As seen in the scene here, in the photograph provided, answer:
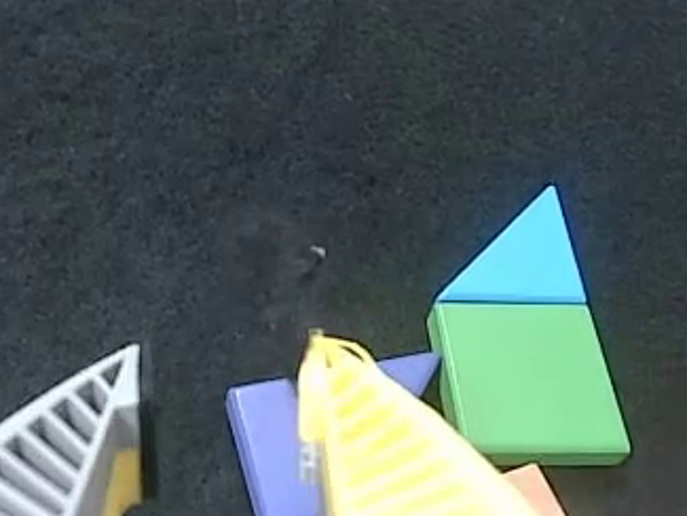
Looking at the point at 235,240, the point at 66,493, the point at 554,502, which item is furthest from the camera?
the point at 235,240

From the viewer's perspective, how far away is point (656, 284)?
236 millimetres

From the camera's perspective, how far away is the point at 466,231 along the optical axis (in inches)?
9.23

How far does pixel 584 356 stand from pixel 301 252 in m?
0.064

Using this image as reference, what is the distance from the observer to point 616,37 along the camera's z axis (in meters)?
0.282

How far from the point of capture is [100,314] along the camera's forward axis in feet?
0.671

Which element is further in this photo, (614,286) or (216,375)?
(614,286)

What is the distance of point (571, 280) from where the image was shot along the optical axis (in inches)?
8.75

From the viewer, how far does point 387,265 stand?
22.5cm

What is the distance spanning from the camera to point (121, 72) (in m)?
0.243

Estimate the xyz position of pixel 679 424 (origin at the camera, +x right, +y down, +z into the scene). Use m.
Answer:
(0.069, 0.034, 0.217)

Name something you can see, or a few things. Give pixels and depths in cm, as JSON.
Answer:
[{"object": "purple triangle", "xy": [267, 489], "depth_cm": 18.3}, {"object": "green square", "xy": [525, 381], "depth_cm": 20.6}]

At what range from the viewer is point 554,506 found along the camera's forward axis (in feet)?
0.632

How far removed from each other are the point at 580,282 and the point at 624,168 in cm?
4.7

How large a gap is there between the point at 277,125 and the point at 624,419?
10.4cm

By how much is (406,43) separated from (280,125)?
0.159ft

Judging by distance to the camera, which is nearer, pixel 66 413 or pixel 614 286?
pixel 66 413

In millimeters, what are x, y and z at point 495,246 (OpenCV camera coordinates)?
(34, -3, 224)
